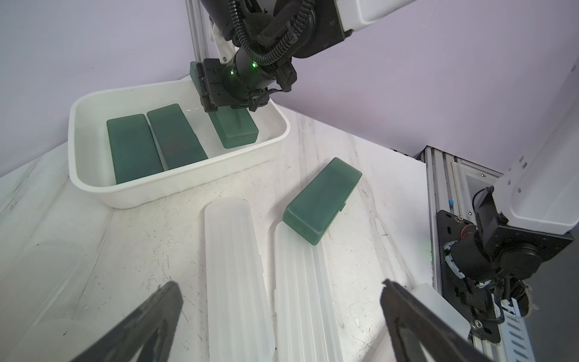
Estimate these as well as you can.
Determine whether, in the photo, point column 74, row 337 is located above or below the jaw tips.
below
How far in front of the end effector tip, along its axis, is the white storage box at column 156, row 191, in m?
0.222 m
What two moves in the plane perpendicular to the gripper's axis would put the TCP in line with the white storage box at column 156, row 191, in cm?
20.7 cm to the left, 7.8 cm down
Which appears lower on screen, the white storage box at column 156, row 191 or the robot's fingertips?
the robot's fingertips
